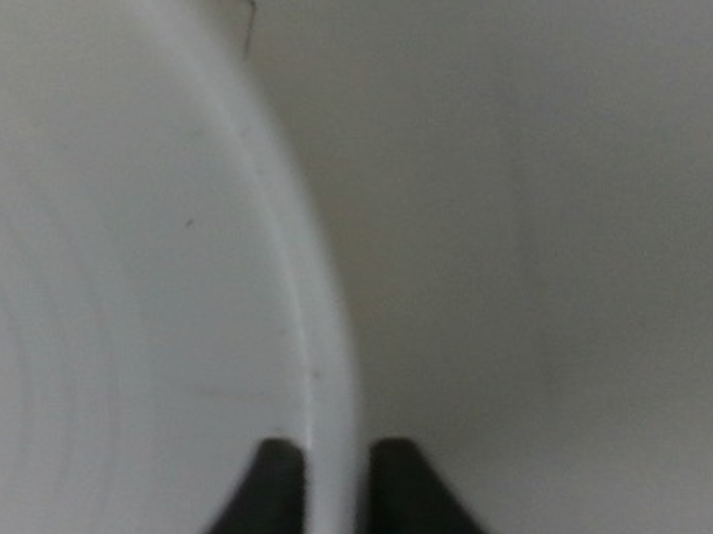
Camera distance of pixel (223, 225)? 132 mm.
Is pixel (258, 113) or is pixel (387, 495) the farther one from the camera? Pixel (258, 113).
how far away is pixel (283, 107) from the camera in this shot 121 mm.
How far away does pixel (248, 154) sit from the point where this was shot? 128 mm.
